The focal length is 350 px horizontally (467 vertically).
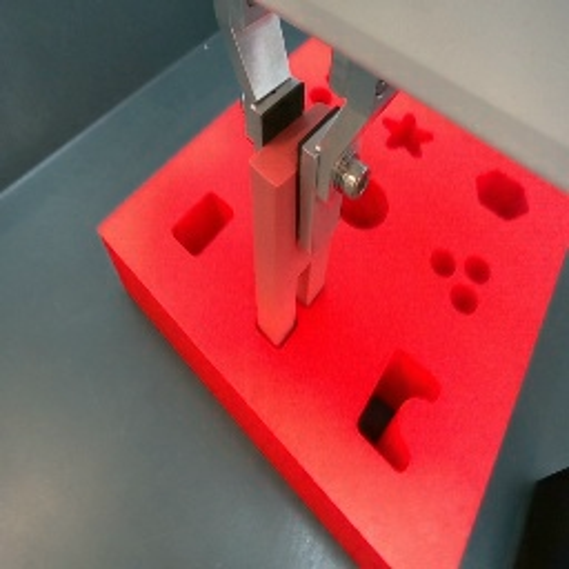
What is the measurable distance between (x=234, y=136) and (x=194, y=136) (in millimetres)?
92

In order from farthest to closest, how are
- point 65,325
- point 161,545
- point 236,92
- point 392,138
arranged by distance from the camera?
1. point 236,92
2. point 392,138
3. point 65,325
4. point 161,545

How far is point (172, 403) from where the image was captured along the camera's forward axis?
0.707ft

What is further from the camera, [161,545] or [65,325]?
[65,325]

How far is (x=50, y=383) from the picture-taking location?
220 mm

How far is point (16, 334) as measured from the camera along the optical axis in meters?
0.23

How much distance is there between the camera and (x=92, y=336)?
234 mm

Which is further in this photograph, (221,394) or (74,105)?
(74,105)

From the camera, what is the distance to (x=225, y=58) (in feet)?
1.25

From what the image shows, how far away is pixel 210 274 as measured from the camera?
197 mm

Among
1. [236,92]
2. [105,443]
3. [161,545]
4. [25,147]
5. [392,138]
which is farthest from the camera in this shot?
[236,92]

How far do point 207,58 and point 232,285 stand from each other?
0.880ft

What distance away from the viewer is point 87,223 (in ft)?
0.91

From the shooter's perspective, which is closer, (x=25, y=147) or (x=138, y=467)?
(x=138, y=467)

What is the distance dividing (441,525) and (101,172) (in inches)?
12.30

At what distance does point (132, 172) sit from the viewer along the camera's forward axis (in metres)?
0.30

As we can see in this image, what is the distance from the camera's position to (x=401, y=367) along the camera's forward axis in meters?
0.19

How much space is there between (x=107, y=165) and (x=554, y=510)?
1.171ft

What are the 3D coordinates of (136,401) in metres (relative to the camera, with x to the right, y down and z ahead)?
(-0.088, 0.055, 0.216)

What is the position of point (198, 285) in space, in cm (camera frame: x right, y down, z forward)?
(-4.4, 0.1, 19.4)

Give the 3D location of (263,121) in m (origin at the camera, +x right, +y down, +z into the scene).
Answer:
(-0.005, -0.045, 0.127)

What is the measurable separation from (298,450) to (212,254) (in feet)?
0.32

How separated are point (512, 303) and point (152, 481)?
0.22 metres
